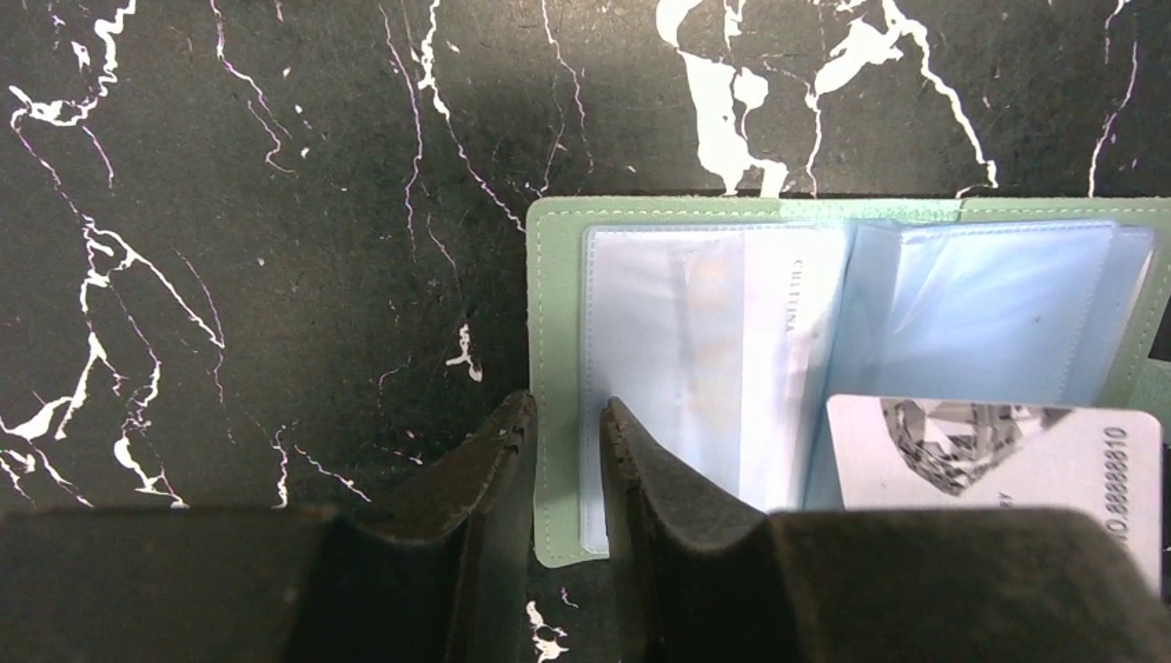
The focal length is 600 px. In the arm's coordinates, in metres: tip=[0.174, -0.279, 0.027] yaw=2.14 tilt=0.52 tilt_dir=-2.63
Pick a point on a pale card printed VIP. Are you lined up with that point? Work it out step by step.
Pale card printed VIP: at (932, 455)
Going straight down, the gripper lands at: (564, 398)
Error right in the image ≈ 0.073 m
Error up in the image ≈ 0.005 m, after correcting for the viewing angle (in raw pixels, the point is below the landing spot)
Image right, in the arm's axes = (cos(yaw), sin(yaw)) = (cos(2.14), sin(2.14)) = (-0.539, 0.842)
Image up, in the arm's axes = (-sin(yaw), cos(yaw)) = (-0.842, -0.539)
Move = error right × image right + error up × image up = 0.073 × (-0.539, 0.842) + 0.005 × (-0.842, -0.539) = (-0.044, 0.059) m
Goal = tip + move = (0.174, -0.279) + (-0.044, 0.059) = (0.130, -0.220) m
Length of the move = √((-0.044)² + 0.059²) = 0.074 m
Lined up (within 0.02 m)? 0.074 ≥ 0.02, so no
